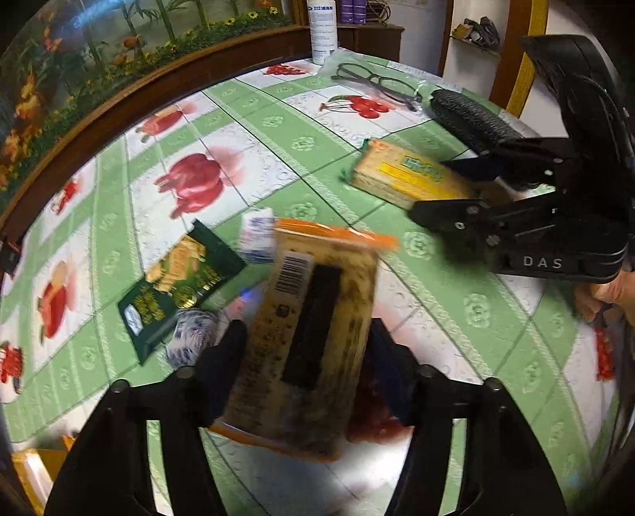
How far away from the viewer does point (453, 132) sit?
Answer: Point (453, 132) sits about 203 mm away.
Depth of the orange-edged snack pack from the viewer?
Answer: Close to 104 mm.
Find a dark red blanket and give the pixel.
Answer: The camera can't see the dark red blanket from here.
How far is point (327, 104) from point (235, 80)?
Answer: That's roughly 197 mm.
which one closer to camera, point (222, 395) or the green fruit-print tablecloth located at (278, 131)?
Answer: I'd say point (222, 395).
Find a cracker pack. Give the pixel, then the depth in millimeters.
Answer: (397, 175), 153 mm
